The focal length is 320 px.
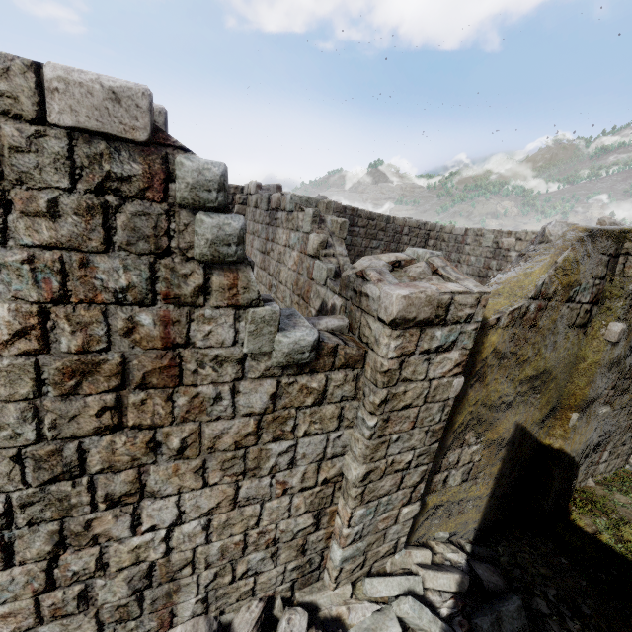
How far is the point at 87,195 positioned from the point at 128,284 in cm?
68

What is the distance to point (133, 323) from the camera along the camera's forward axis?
2604mm

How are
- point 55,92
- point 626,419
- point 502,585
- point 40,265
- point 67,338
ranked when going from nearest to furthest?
point 55,92
point 40,265
point 67,338
point 502,585
point 626,419

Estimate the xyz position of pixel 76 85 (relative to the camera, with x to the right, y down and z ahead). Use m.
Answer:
(-1.53, -1.48, 2.03)

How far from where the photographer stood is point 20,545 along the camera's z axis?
111 inches

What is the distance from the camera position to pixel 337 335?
12.5ft

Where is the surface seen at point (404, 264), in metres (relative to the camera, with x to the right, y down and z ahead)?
(1.20, -0.70, 4.30)

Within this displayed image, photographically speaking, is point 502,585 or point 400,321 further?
point 502,585

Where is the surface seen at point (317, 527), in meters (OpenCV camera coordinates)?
(0.02, 2.91, 4.34)

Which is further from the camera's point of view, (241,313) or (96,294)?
(241,313)

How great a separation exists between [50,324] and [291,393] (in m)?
2.17

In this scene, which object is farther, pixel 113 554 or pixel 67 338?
pixel 113 554

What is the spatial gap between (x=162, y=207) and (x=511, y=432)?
244 inches

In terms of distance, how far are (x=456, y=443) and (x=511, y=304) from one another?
2.34 meters

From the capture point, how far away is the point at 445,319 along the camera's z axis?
3516mm

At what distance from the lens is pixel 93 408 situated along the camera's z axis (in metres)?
2.70

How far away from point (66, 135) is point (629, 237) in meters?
7.35

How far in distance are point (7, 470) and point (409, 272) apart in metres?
4.38

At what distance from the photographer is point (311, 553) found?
14.7 ft

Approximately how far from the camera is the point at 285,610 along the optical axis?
4.25 meters

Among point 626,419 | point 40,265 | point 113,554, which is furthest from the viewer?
point 626,419

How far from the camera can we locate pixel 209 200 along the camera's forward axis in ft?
8.14

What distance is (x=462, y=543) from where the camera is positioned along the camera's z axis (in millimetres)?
5965
